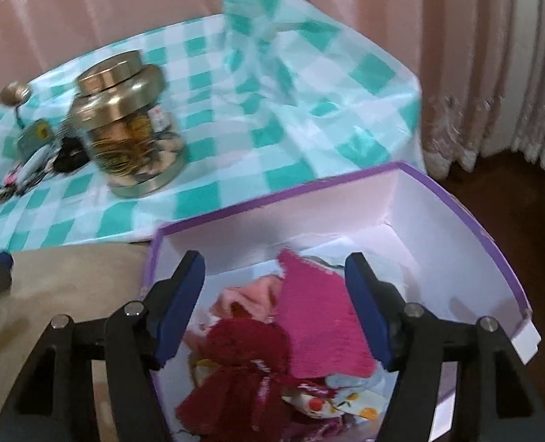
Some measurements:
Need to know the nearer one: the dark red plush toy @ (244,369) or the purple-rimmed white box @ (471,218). the dark red plush toy
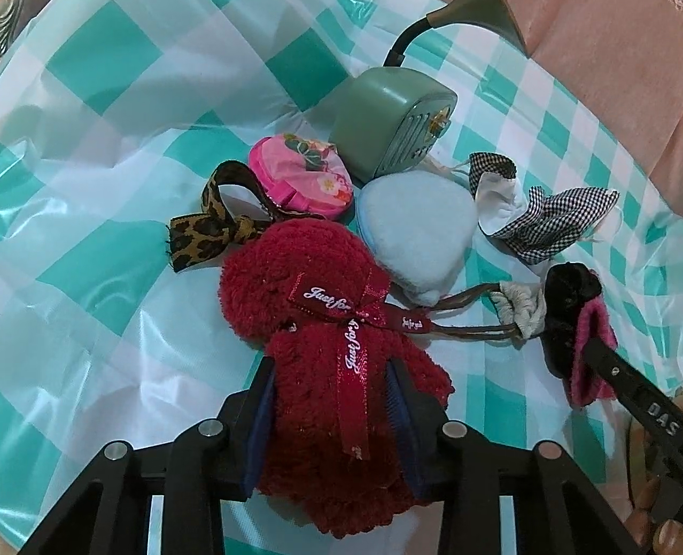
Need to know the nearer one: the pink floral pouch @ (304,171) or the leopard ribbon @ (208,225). the leopard ribbon
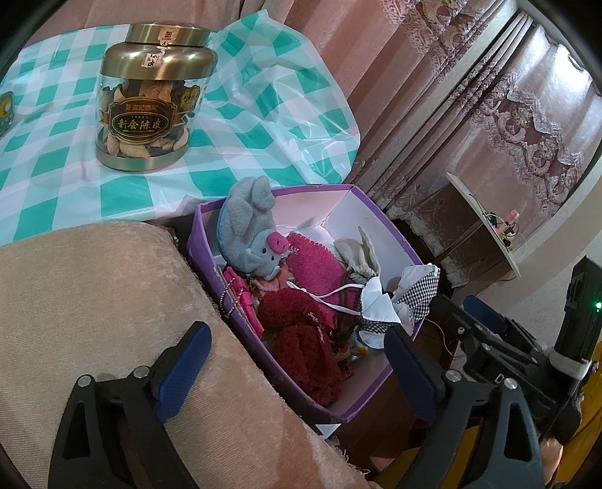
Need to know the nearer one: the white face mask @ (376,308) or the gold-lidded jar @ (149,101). the gold-lidded jar
